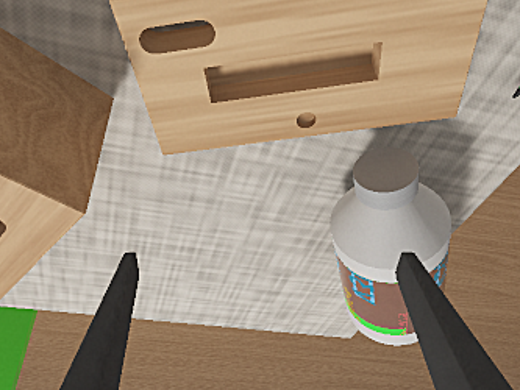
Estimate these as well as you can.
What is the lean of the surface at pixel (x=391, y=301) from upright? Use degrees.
77

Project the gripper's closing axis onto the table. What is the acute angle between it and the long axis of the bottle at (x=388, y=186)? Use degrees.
73

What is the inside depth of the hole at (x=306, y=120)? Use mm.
4

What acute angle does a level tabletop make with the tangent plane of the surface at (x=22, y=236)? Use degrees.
0

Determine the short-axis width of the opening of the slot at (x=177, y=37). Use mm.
11

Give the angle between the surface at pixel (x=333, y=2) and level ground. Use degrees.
0

